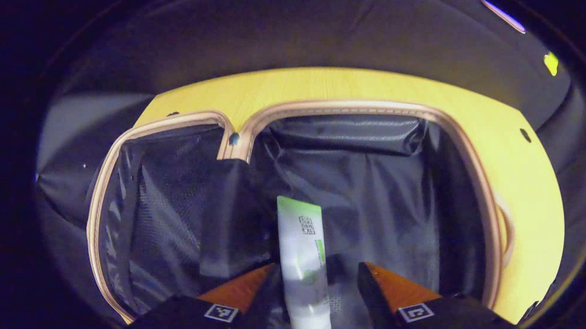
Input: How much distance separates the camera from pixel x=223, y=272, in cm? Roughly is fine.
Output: 11
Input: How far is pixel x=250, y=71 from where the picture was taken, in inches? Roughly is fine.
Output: 13
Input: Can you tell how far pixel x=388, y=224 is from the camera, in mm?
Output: 171
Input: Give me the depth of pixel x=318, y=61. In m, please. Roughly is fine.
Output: 0.30
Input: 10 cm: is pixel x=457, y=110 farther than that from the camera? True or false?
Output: True.
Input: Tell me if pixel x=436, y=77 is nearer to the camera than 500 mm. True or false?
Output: True.
